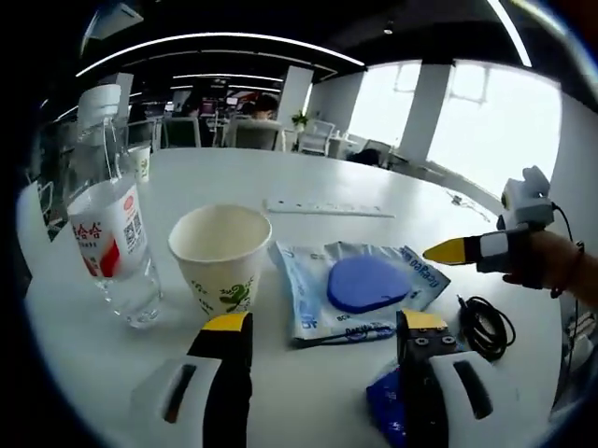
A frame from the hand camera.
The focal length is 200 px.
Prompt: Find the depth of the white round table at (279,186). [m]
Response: 0.439

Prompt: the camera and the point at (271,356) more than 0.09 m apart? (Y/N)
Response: Y.

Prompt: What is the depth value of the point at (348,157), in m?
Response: 2.793

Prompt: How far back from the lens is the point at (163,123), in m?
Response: 1.309

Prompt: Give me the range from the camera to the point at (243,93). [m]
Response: 4.386

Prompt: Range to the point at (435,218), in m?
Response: 0.520

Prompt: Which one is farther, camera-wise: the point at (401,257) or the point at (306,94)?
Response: point at (306,94)

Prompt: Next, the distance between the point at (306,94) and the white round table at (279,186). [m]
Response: 5.421

